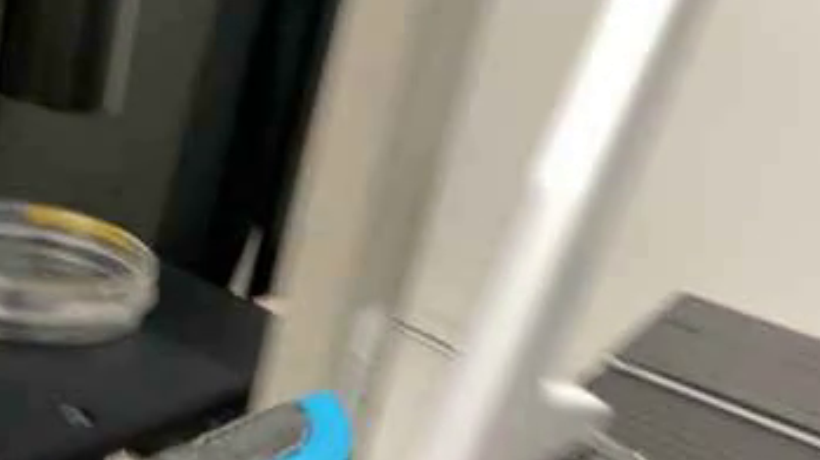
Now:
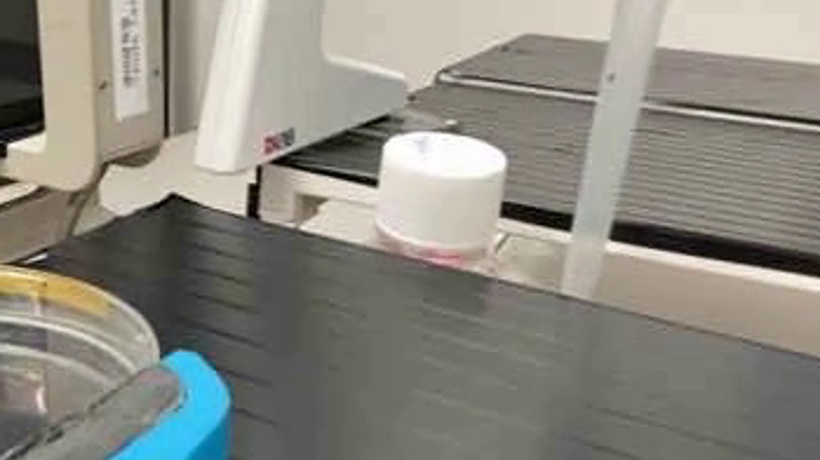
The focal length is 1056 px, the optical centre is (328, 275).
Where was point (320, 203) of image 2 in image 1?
out of view
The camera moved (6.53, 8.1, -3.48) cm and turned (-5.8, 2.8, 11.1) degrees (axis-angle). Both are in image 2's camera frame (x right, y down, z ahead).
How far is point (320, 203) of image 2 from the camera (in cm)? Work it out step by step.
Same point in image 1: out of view, so can't triangulate
Depth by eye ~ 41.7 cm
